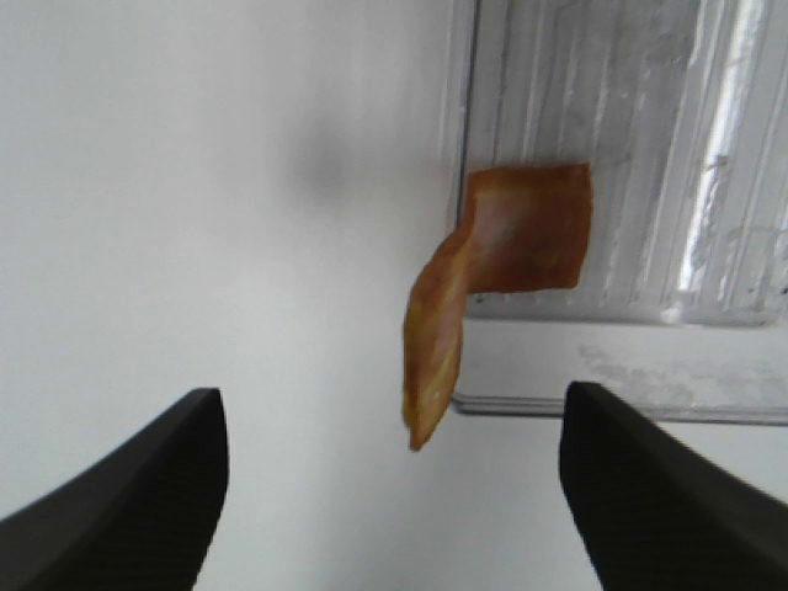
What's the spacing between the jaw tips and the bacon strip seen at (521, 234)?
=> Around 104 mm to the bacon strip seen at (521, 234).
